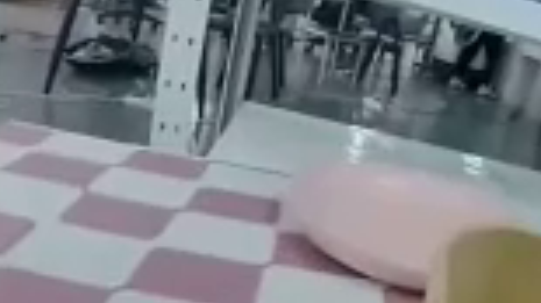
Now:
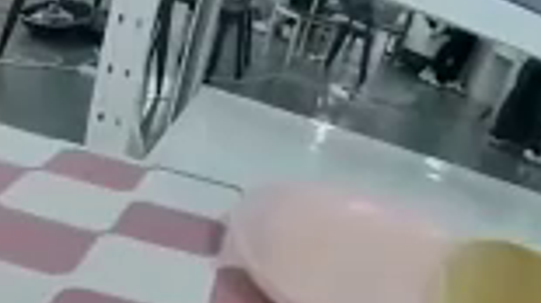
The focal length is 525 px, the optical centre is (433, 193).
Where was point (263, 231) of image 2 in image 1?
[314, 201]
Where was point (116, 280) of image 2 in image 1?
[195, 241]
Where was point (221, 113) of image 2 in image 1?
[265, 125]
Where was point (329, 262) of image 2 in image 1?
[373, 226]
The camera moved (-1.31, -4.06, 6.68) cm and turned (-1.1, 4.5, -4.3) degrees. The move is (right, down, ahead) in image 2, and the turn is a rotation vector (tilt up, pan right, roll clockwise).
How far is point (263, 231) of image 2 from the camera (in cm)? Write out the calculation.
In image 1: (314, 201)
Lens distortion: small
Without the rotation = (314, 201) rotated by (1.1, -4.5, 4.3) degrees = (270, 180)
Parallax in y = 180 - 231 = -51 px
Pixels from centre = 180 - 193 = -13 px
Depth = (focal length · move down - pixels from centre · move ahead) / parallax = (525 · (-4.06) - (-13) · 6.68) / (-51) = (-2131.5 - (-86.84)) / (-51) = -2044.66 / (-51) = 40.1 cm
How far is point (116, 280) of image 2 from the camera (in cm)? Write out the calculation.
In image 1: (195, 241)
Lens distortion: too large to triangulate
Depth by eye ≈ 31.2 cm
